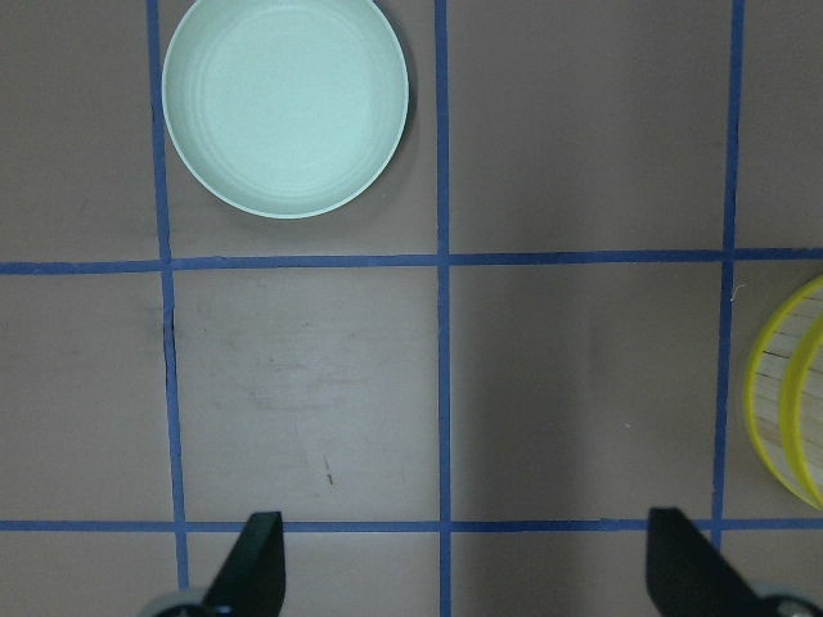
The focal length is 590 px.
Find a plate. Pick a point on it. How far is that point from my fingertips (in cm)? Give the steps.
Where the fingertips would meet: at (460, 524), depth ≈ 16.0 cm
Plate: at (287, 90), depth ≈ 49.7 cm
Forward = object depth - fingertip depth = 49.7 - 16.0 = 33.7 cm
Right of the fingertips ≈ -12.0 cm
Down from the fingertips ≈ -24.0 cm
Straight-line distance = √(forward² + right² + down²) = √(33.7² + (-12.0)² + (-24.0)²) = 43.1 cm
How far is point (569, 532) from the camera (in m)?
0.534
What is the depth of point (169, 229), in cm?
51.6
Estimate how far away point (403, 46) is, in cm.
49.4
